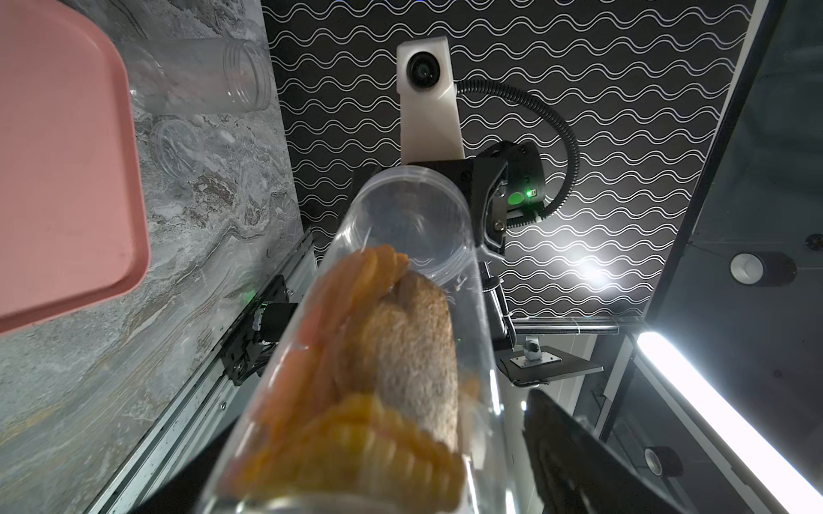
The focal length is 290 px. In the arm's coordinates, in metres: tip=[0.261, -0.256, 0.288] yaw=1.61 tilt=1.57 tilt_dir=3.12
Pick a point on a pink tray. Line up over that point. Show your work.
Pink tray: at (73, 211)
Going straight down, the gripper lands at: (405, 406)
Gap right in the image ≈ -0.007 m
Gap up in the image ≈ 0.157 m
Image right, in the arm's axes = (cos(yaw), sin(yaw)) = (cos(1.61), sin(1.61)) = (-0.039, 0.999)
Image up, in the arm's axes = (-sin(yaw), cos(yaw)) = (-0.999, -0.039)
Move = gap right × image right + gap up × image up = -0.007 × (-0.039, 0.999) + 0.157 × (-0.999, -0.039) = (-0.157, -0.013) m
New position = tip + move = (0.261, -0.256) + (-0.157, -0.013) = (0.104, -0.269) m
Distance to move = √((-0.157)² + (-0.013)²) = 0.158 m
Already lined up (within 0.02 m)? 0.158 ≥ 0.02, so no
